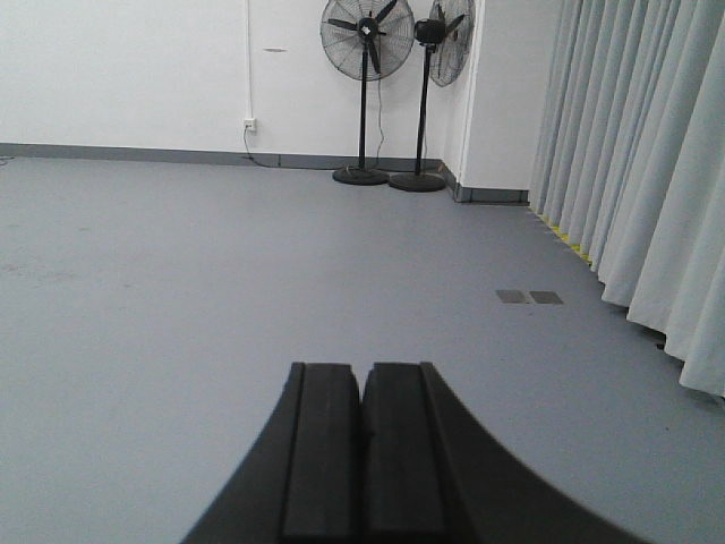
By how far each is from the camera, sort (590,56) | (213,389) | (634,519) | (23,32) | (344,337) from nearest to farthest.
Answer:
(634,519) → (213,389) → (344,337) → (590,56) → (23,32)

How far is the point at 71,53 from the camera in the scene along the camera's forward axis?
3.723m

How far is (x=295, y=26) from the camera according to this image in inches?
144.43

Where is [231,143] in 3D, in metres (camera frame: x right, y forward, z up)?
(-0.912, 3.952, 0.804)

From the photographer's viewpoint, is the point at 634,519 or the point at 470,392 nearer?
the point at 634,519

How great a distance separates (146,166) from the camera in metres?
3.865

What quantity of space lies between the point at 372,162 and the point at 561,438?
2757 mm

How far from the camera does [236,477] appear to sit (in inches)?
3.67

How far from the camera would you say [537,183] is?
3.148m

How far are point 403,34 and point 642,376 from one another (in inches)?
104.73

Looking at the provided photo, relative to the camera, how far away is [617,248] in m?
2.187

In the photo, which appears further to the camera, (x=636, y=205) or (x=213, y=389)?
(x=636, y=205)

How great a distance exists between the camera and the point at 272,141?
155.35 inches

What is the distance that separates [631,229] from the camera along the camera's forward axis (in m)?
2.033

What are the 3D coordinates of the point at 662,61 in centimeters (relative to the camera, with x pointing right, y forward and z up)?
(107.8, 202.3, 70.3)

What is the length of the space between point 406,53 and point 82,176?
2216 millimetres

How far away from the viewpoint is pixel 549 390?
167.6 cm

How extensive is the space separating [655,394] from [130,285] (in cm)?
187.8

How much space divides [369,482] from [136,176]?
388.8 centimetres

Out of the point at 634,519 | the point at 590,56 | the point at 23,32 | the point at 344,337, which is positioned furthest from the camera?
the point at 23,32

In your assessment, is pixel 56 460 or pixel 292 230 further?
pixel 292 230

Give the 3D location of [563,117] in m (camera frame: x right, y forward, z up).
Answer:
(1.016, 2.826, 0.705)

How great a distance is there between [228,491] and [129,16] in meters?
4.160
